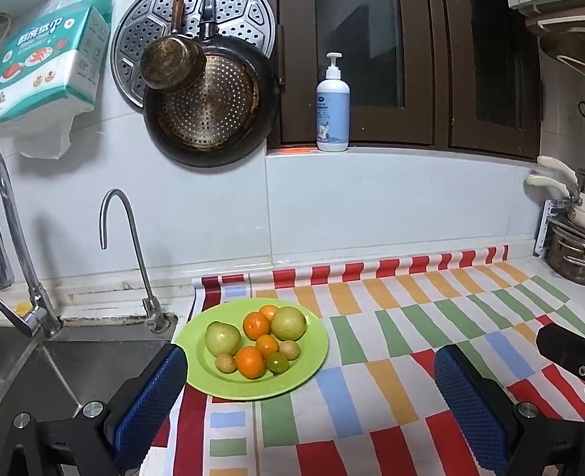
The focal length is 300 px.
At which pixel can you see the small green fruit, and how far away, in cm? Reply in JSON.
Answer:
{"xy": [277, 362], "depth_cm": 34.5}

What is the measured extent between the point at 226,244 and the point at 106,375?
1.053 ft

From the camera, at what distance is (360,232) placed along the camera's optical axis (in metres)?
0.576

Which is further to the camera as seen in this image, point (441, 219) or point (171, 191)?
point (441, 219)

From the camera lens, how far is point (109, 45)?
384 millimetres

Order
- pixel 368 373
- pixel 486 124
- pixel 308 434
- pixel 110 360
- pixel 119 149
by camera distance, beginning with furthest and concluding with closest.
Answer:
pixel 486 124, pixel 119 149, pixel 110 360, pixel 368 373, pixel 308 434

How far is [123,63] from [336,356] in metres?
0.593

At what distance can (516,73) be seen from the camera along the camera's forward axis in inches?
21.50

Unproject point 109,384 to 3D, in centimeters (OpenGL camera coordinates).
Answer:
(-28.6, -21.6, -35.6)

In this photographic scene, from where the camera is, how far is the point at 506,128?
1.947 feet

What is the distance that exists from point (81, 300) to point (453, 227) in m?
0.839

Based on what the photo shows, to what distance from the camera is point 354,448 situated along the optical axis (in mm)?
245

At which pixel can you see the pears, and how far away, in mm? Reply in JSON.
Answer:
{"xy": [222, 338], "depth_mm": 368}

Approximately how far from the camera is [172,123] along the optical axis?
1.386 ft

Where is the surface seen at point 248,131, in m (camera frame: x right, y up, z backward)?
(-0.070, 0.167, -0.448)

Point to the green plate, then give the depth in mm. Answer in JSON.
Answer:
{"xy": [309, 362], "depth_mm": 356}

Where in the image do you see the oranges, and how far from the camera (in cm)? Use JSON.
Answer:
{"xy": [249, 362], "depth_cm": 33.1}

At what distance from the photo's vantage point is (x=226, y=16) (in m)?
0.399

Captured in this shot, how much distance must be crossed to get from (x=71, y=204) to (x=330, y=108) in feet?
1.729

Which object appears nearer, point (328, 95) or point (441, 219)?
point (328, 95)

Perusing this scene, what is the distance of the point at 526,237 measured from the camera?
634 millimetres
